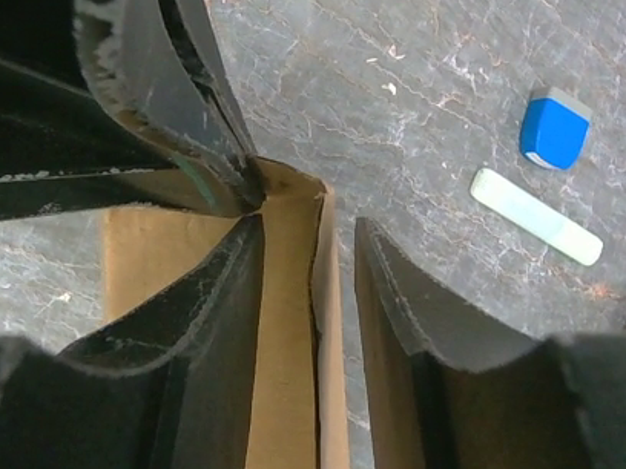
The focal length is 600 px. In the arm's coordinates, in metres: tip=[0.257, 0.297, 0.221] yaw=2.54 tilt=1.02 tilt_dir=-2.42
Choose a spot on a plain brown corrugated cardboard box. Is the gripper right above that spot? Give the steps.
Plain brown corrugated cardboard box: at (299, 383)
Spot straight below the gripper: (304, 231)
Offset right in the picture ≈ 0.001 m
Offset up in the picture ≈ -0.038 m
Picture right, in the arm's axes = (cos(yaw), sin(yaw)) = (cos(2.54), sin(2.54)) = (-0.824, 0.566)
Picture up, in the arm's axes = (-sin(yaw), cos(yaw)) = (-0.566, -0.824)
Move = offset right × picture right + offset up × picture up = 0.001 × (-0.824, 0.566) + (-0.038) × (-0.566, -0.824) = (0.021, 0.032) m
Goal = tip + move = (0.257, 0.297) + (0.021, 0.032) = (0.278, 0.329) m
Distance to move = √(0.021² + 0.032²) = 0.038 m
Lined up (within 0.02 m)? 0.038 ≥ 0.02, so no
